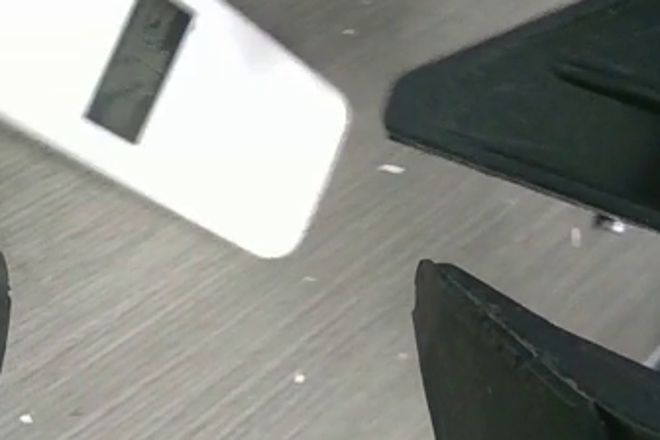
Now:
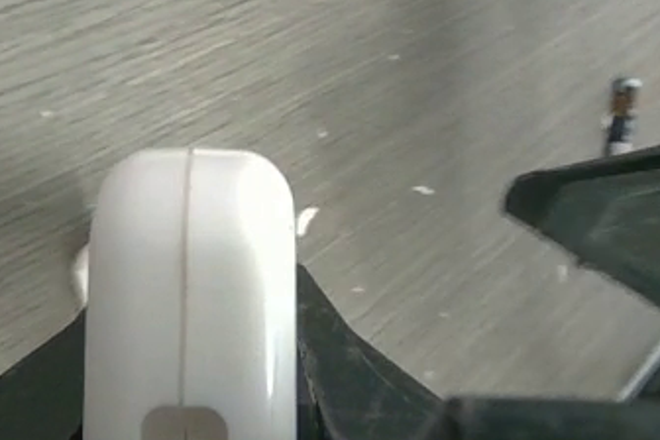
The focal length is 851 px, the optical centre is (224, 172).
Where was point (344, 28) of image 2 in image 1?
[283, 8]
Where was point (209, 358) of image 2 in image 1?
moved
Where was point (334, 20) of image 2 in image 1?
[270, 1]
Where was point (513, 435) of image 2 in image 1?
on the gripper
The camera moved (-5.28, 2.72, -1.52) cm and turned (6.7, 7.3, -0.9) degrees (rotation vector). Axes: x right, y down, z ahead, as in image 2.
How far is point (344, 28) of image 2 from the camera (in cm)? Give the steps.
Same point in image 1: (283, 8)
Lens distortion: small
Without the rotation = (283, 8) rotated by (-6.7, -7.3, 0.9) degrees = (176, 110)
Parallax in x = 176 - 344 = -168 px
Pixels from centre = 176 - 224 = -48 px
Depth = (focal length * move right - pixels from centre * move ahead) / parallax = (851 * (-5.28) - (-48) * (-1.52)) / (-168) = (-4493.28 - 72.96) / (-168) = -4566.24 / (-168) = 27.2 cm
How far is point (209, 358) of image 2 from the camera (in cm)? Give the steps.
Same point in image 1: it moved, so can't triangulate
Estimated depth ≈ 6.3 cm
